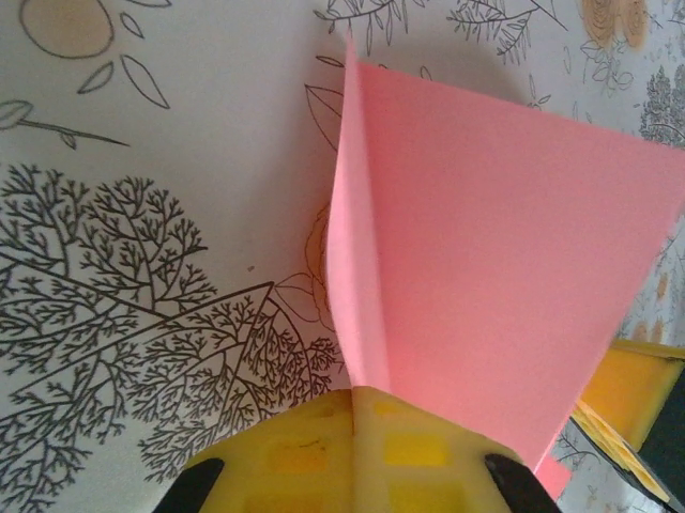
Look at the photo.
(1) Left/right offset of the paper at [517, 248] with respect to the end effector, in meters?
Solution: 0.045 m to the right
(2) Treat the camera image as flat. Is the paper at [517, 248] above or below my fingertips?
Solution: above
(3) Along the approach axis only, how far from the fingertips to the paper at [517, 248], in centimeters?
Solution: ~3.5 cm
